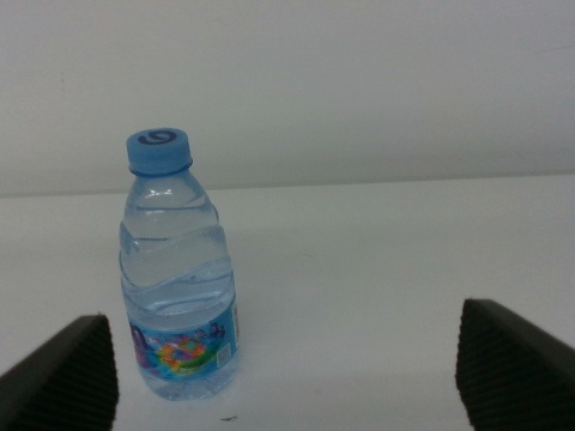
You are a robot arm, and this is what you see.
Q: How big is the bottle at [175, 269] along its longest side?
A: approximately 0.161 m
